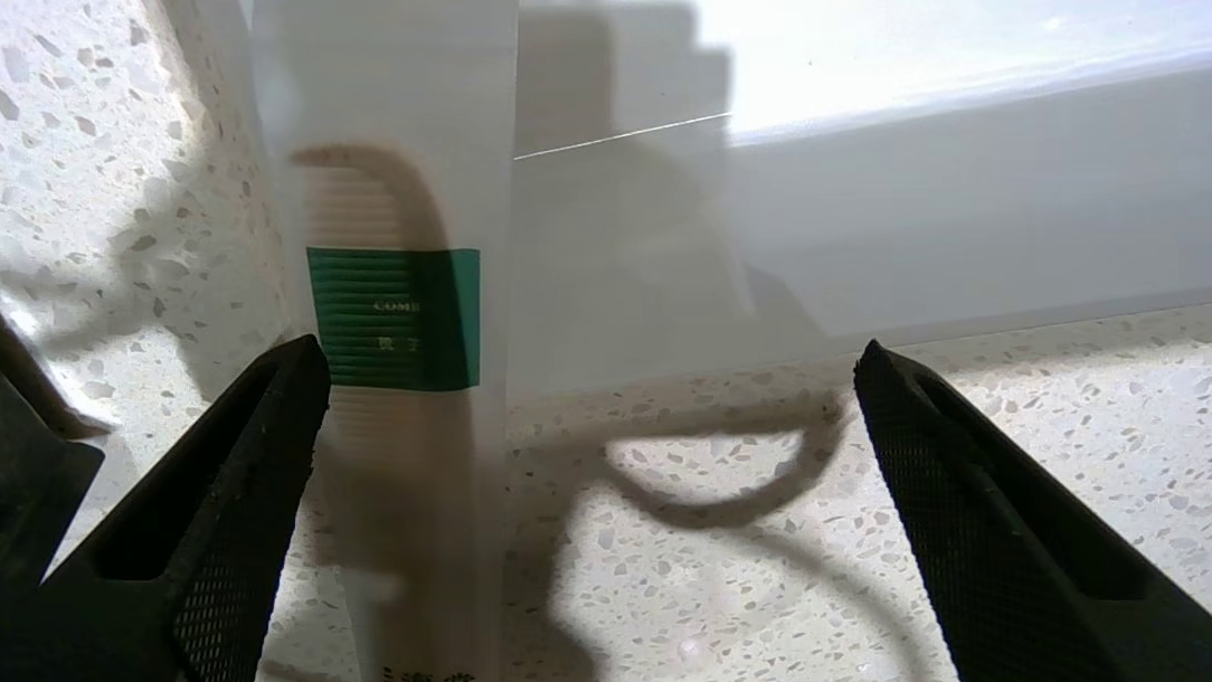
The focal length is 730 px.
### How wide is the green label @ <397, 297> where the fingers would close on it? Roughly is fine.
3 cm

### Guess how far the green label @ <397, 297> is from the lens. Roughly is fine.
13 cm

